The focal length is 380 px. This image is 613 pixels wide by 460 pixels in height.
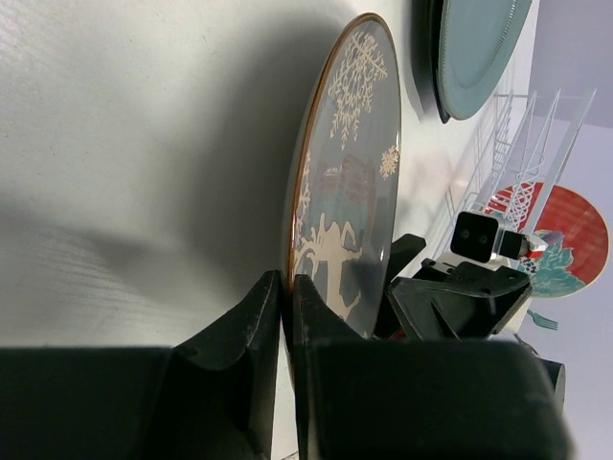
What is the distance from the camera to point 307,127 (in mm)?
141

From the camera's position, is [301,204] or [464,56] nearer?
[301,204]

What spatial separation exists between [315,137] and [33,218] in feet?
0.337

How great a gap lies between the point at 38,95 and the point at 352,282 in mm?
190

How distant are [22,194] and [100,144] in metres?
0.028

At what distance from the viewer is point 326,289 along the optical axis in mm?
207

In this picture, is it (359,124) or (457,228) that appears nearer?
(359,124)

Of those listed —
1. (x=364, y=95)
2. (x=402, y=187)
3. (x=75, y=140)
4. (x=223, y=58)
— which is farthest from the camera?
(x=402, y=187)

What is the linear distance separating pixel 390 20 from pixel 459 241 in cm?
19.6

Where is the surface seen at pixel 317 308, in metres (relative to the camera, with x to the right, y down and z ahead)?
(0.004, 0.020, 0.104)

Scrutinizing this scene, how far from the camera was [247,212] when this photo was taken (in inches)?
7.77

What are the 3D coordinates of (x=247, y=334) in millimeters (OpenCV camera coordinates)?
(-12, 23, 86)

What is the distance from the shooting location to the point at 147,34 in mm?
124

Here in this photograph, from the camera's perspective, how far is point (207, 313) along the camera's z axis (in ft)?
0.659

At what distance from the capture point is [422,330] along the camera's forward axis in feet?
0.747

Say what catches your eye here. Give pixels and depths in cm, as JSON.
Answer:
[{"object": "darker plate", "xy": [436, 57], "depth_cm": 27.0}]

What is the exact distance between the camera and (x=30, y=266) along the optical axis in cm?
12.1

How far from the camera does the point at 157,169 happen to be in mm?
145
